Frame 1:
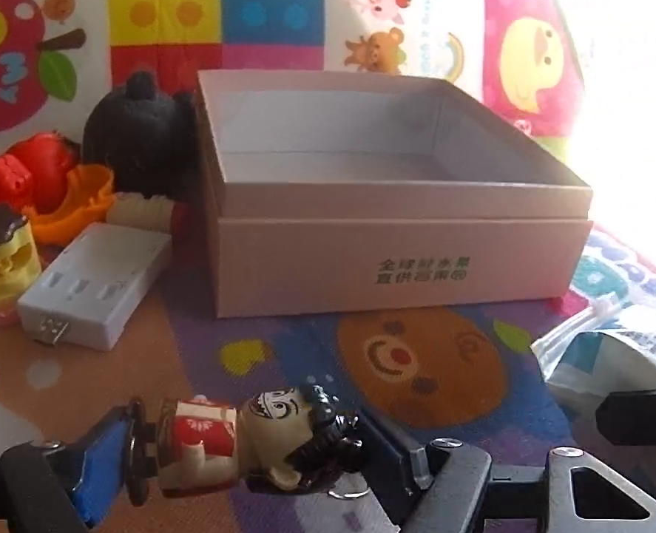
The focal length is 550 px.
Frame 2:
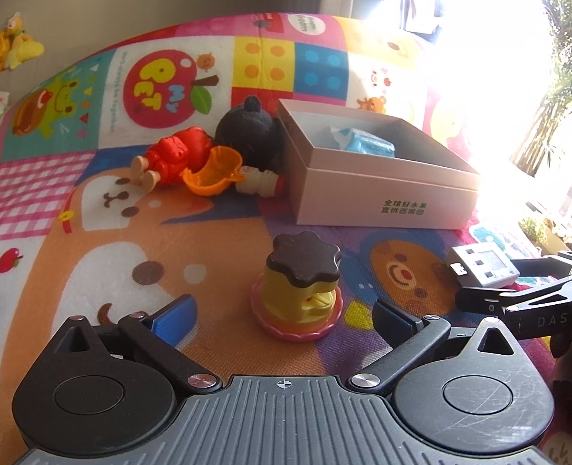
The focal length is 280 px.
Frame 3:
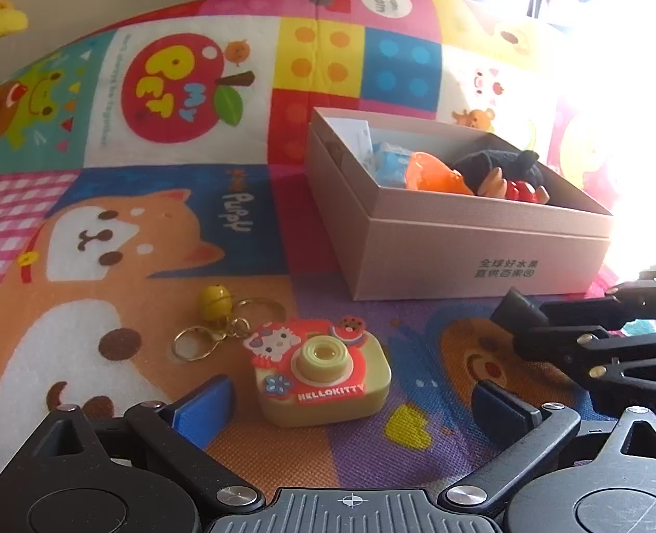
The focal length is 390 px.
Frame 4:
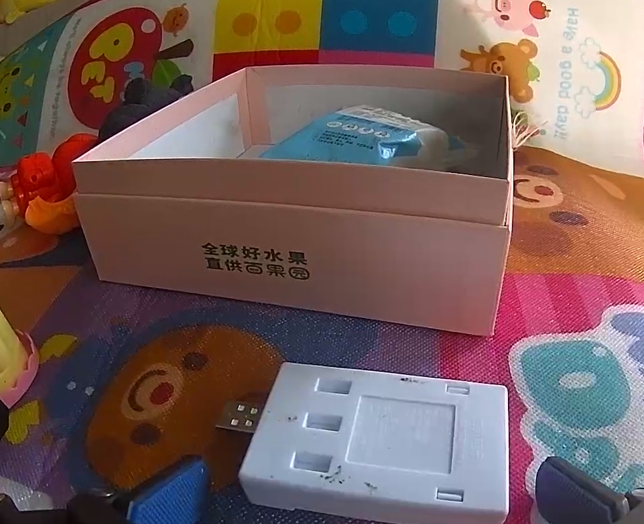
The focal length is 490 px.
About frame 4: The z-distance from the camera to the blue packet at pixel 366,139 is 270 millimetres.
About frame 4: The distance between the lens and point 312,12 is 408 millimetres.
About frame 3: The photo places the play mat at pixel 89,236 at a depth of 241 millimetres.
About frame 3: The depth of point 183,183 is 328 millimetres.
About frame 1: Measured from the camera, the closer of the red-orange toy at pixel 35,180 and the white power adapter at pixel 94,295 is the white power adapter.
